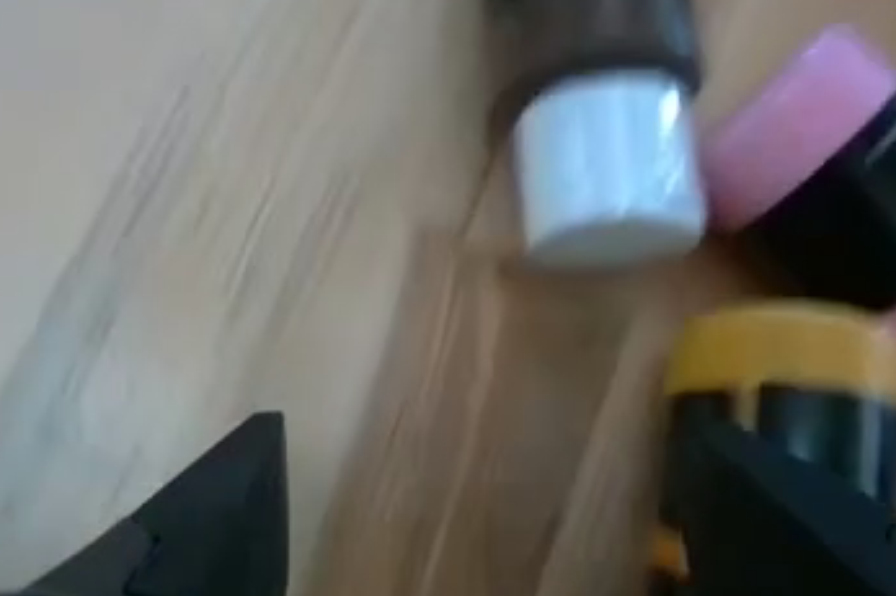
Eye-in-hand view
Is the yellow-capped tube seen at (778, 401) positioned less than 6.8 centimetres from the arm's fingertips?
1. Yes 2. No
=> 1
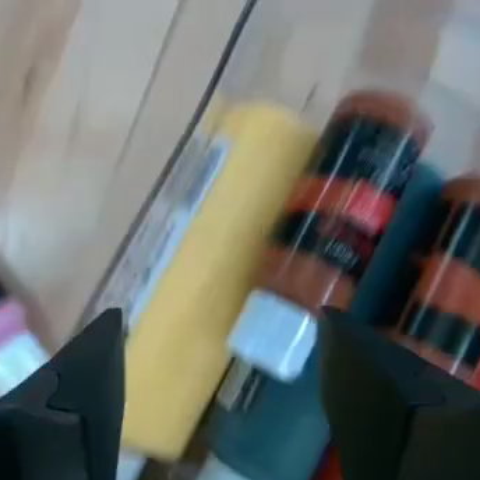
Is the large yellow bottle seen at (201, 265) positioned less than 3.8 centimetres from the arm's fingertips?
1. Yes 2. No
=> 2
